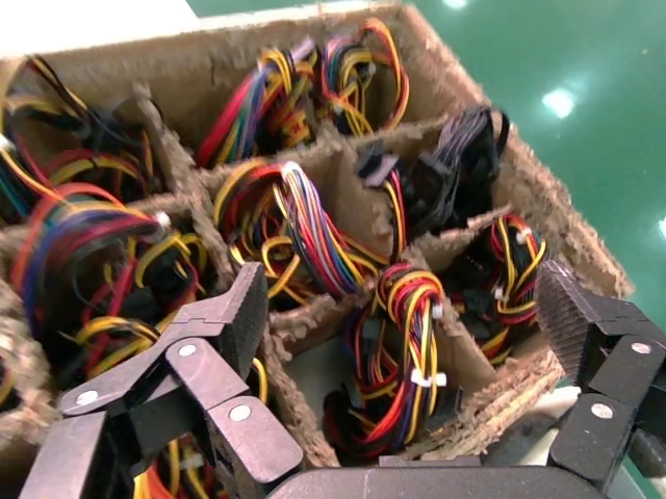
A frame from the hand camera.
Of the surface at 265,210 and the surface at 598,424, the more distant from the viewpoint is the surface at 265,210.
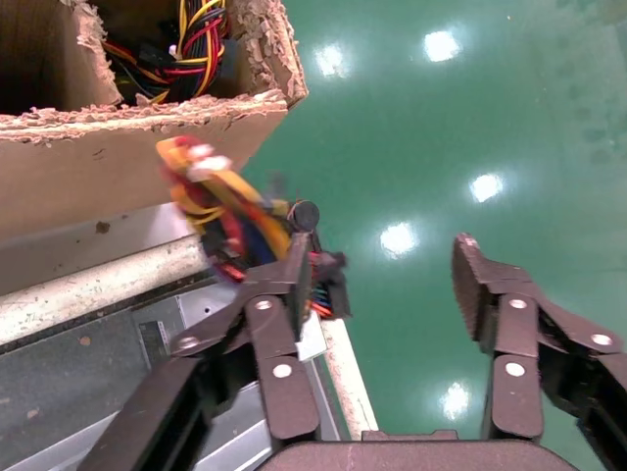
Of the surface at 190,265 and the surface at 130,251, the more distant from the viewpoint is the surface at 130,251.
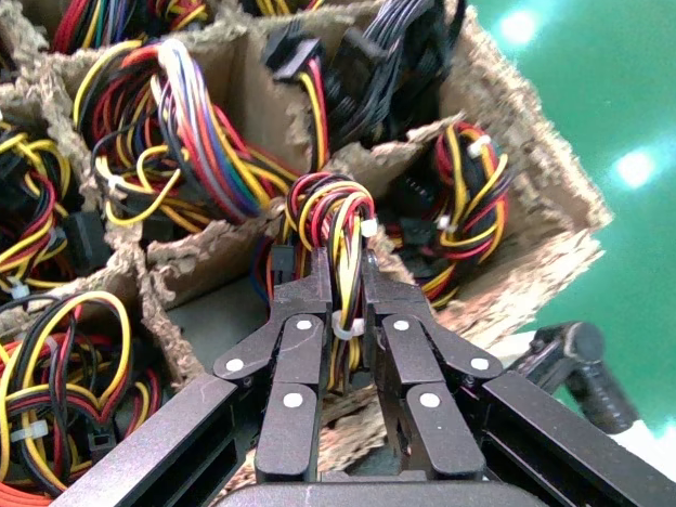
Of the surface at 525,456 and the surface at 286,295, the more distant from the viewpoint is the surface at 286,295.
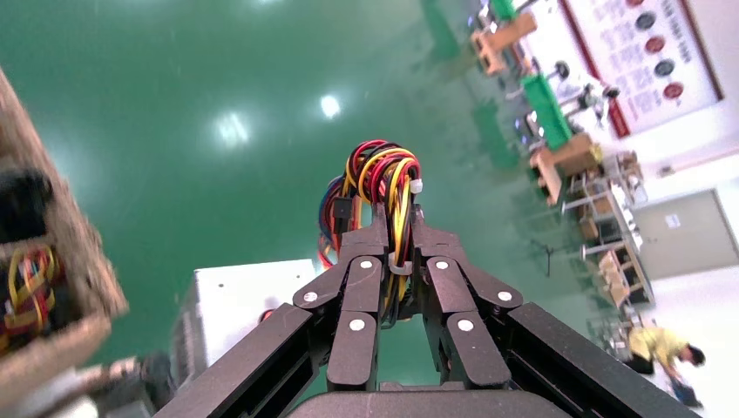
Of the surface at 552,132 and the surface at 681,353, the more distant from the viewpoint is the surface at 552,132.
